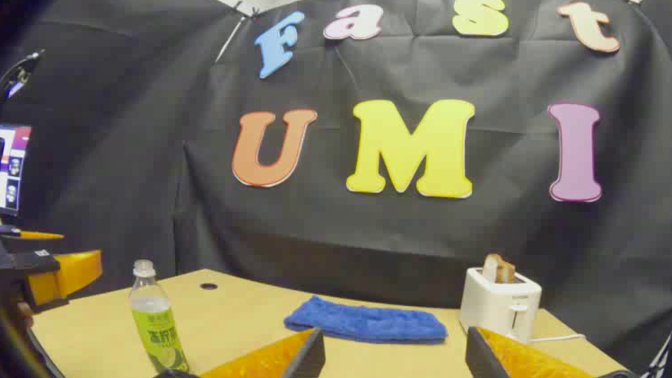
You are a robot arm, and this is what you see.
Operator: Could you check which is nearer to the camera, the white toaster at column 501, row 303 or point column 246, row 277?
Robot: The white toaster at column 501, row 303
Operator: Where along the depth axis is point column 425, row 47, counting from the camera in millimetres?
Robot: 814 mm
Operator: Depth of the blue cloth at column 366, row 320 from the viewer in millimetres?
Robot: 590 mm
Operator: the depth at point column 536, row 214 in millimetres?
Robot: 588 mm
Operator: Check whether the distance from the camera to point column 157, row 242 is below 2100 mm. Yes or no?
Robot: Yes
